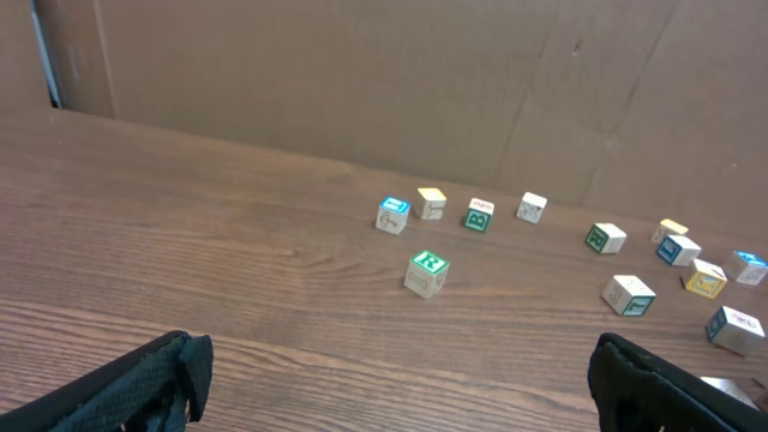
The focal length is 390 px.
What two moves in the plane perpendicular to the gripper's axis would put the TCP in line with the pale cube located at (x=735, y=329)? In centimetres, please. right: 33.8, down: 18.8
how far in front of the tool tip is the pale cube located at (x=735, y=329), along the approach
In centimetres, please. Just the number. 21.7
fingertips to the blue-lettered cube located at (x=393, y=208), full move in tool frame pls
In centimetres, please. right: 0.9, down: 11.6, forward: 33.8
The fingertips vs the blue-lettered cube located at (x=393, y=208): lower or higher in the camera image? lower
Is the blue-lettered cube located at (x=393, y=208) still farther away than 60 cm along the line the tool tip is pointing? no
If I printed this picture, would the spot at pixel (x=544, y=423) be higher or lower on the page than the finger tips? lower
